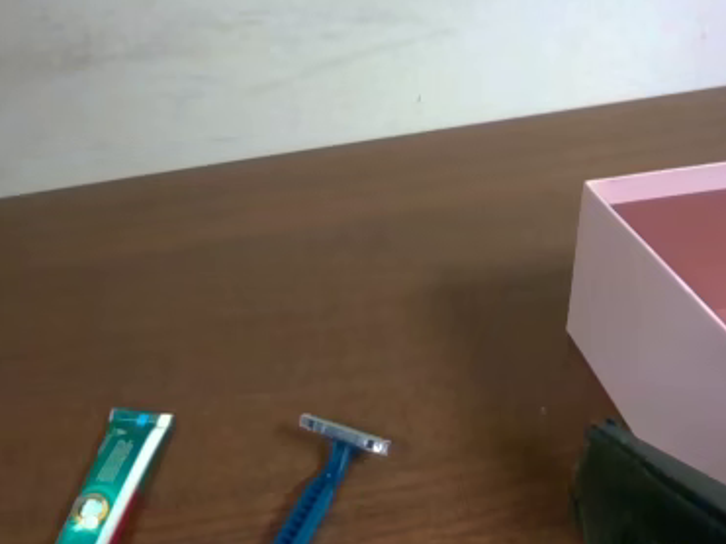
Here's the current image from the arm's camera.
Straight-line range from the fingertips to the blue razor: 21.3 centimeters.
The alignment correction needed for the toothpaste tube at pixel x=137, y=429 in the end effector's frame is 6.8 centimeters left and 16.1 centimeters down.
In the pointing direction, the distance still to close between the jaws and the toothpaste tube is 17.8 centimeters.
